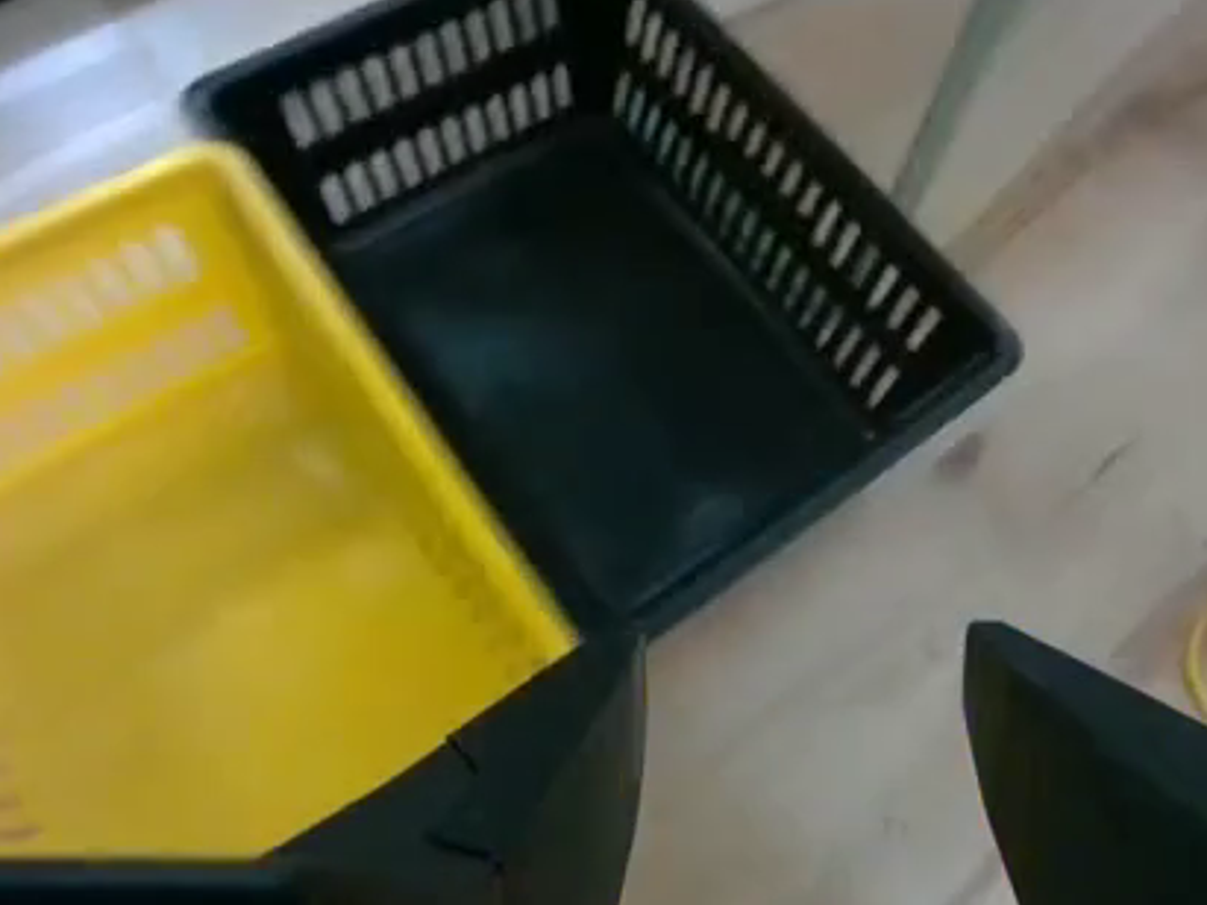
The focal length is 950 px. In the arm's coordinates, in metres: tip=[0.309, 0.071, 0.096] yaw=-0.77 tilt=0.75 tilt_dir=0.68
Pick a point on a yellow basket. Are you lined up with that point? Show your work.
Yellow basket: pixel (48, 545)
Going straight down, the gripper lands at: (719, 766)
Error right in the image ≈ -0.149 m
Error up in the image ≈ 0.043 m
Image right, in the arm's axes = (cos(yaw), sin(yaw)) = (cos(-0.77), sin(-0.77)) = (0.718, -0.696)
Image up, in the arm's axes = (-sin(yaw), cos(yaw)) = (0.696, 0.718)
Move = error right · image right + error up · image up = -0.149 · (0.718, -0.696) + 0.043 · (0.696, 0.718) = (-0.077, 0.135) m
Goal = tip + move = (0.309, 0.071) + (-0.077, 0.135) = (0.232, 0.206) m
Distance to move = √((-0.077)² + 0.135²) = 0.155 m
Lined up (within 0.02 m)? 0.155 ≥ 0.02, so no
